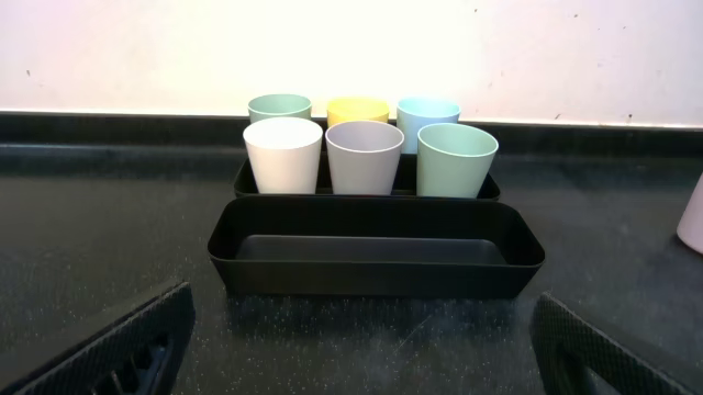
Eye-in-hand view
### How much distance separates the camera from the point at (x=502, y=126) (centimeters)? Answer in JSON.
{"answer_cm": 47.2}

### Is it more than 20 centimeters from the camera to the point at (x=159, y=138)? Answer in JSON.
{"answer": true}

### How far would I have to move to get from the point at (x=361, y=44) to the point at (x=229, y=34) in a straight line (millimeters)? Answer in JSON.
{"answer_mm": 160}

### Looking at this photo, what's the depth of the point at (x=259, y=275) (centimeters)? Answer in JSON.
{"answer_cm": 26.7}

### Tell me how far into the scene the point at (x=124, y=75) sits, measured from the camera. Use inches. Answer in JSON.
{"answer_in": 17.9}

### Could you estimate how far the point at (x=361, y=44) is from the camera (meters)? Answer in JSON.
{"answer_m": 0.427}

